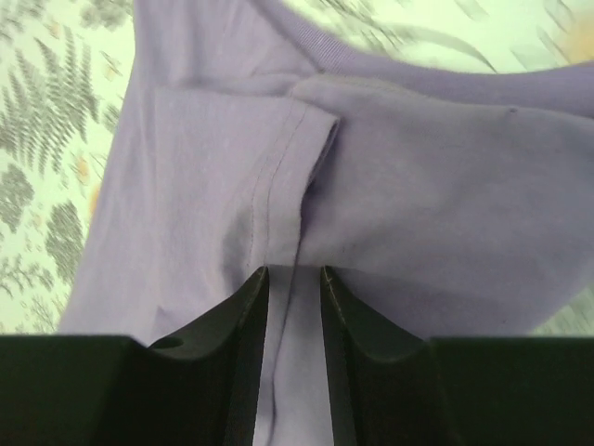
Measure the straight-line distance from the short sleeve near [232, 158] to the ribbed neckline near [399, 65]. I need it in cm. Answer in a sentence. The direct distance between the short sleeve near [232, 158] and the ribbed neckline near [399, 65] works out to 8.2 cm.
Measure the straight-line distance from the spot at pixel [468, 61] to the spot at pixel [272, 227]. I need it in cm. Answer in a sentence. The direct distance between the spot at pixel [468, 61] and the spot at pixel [272, 227] works out to 9.4 cm.
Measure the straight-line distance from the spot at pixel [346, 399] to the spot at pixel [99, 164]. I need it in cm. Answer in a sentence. The direct distance between the spot at pixel [346, 399] and the spot at pixel [99, 164] works out to 22.8 cm.
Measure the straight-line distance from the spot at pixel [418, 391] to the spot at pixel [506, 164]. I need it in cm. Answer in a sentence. The direct distance between the spot at pixel [418, 391] and the spot at pixel [506, 164] works out to 9.7 cm.
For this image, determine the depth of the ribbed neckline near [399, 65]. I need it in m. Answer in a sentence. The depth of the ribbed neckline near [399, 65] is 0.130 m.
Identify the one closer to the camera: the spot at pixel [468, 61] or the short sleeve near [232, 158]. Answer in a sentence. Comparing how far the spot at pixel [468, 61] and the short sleeve near [232, 158] are from the camera, the nearer is the spot at pixel [468, 61].
